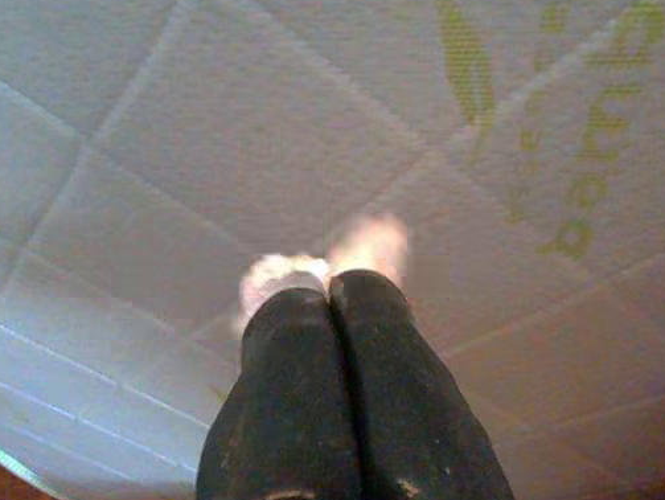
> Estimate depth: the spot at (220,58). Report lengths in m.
0.180 m
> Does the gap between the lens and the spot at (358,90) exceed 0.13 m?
yes
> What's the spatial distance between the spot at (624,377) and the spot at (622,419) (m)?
0.040 m
